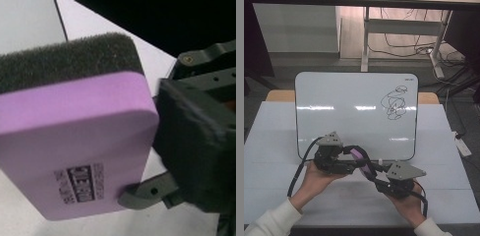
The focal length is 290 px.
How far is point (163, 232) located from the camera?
0.268 meters

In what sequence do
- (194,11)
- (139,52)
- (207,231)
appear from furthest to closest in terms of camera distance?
1. (194,11)
2. (139,52)
3. (207,231)

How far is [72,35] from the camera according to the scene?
1.349 feet

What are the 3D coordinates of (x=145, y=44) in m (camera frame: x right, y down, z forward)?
(0.039, -0.116, 0.482)

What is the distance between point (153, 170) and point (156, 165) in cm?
1.0

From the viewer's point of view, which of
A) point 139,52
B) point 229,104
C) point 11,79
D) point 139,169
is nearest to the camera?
point 11,79

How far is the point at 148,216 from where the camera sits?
0.894 ft

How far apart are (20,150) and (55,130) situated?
0.013 meters

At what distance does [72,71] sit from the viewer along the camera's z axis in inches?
3.42

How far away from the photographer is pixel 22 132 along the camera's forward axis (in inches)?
3.10

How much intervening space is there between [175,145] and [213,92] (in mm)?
87

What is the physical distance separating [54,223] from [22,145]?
16.2cm

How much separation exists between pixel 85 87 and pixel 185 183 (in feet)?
0.132

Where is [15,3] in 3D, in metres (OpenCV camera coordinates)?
(-0.084, -0.095, 0.232)

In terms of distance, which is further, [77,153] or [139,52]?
[139,52]

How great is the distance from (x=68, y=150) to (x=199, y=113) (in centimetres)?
4.1

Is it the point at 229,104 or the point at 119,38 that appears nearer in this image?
the point at 119,38

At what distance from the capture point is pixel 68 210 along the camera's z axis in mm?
148

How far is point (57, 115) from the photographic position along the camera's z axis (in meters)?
0.083

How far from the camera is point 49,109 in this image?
0.081 metres

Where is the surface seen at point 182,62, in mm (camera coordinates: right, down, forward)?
(34, -30, 174)

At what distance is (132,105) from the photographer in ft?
0.267

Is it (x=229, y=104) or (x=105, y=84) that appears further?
(x=229, y=104)
